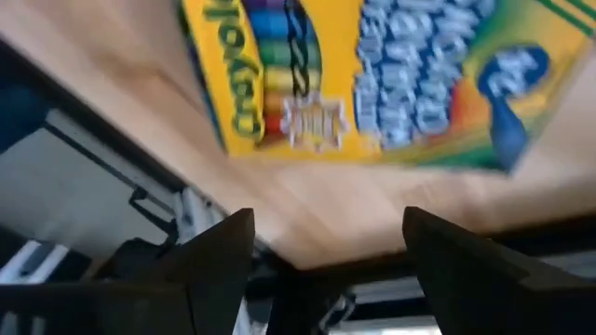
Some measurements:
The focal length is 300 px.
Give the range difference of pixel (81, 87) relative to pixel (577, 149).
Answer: 2.0 cm
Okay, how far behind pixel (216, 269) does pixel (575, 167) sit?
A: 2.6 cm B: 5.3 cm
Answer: B
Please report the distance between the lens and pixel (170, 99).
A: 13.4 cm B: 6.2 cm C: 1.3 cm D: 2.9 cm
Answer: A
